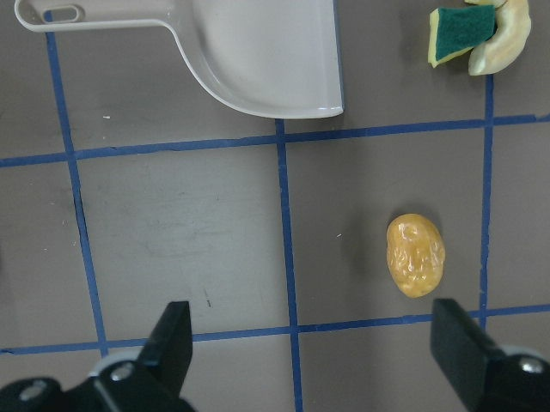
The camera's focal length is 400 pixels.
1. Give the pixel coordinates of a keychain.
There isn't a keychain in this view.
2. Point to the dustpan, then give the depth in m.
(258, 51), 0.435 meters
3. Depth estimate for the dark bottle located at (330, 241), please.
This photo doesn't show any dark bottle.
